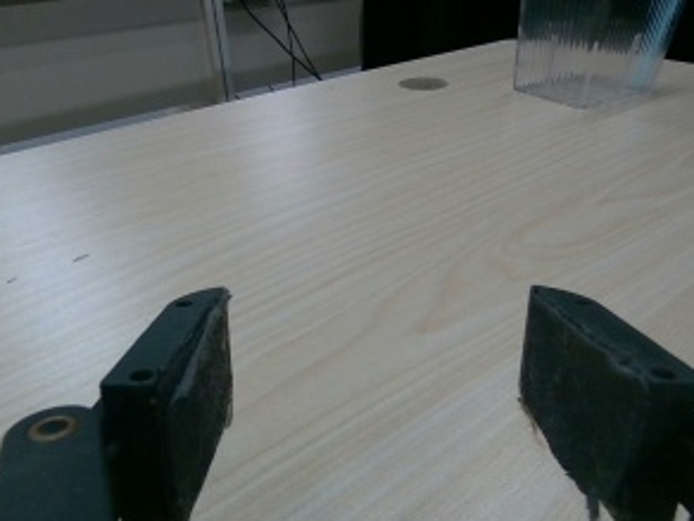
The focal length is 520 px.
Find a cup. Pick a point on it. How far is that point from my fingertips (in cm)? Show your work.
Where the fingertips would meet: pixel (381, 320), depth ~ 11.4 cm
Cup: pixel (595, 41), depth ~ 39.5 cm
Forward = object depth - fingertip depth = 39.5 - 11.4 = 28.1 cm
Right of the fingertips ~ 18.9 cm
Down from the fingertips ~ -19.6 cm
Distance = sqrt(forward**2 + right**2 + down**2) = sqrt(28.1**2 + 18.9**2 + (-19.6)**2) = 39.1 cm
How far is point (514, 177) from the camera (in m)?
0.326
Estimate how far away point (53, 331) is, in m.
0.217
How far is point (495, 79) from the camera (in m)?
0.513
